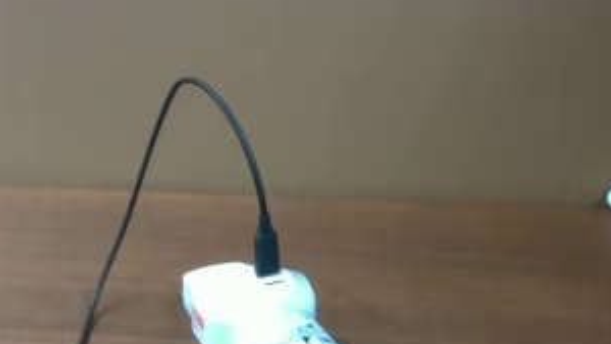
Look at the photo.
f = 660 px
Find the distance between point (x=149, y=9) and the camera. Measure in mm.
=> Roughly 581 mm from the viewpoint.
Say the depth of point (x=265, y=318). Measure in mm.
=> Maybe 359 mm.
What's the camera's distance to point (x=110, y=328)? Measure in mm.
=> Roughly 423 mm.
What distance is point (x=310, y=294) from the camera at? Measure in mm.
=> It's about 379 mm away.
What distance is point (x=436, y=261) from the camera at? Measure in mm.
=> 534 mm, roughly.
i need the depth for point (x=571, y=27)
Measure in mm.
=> I'd estimate 600 mm.
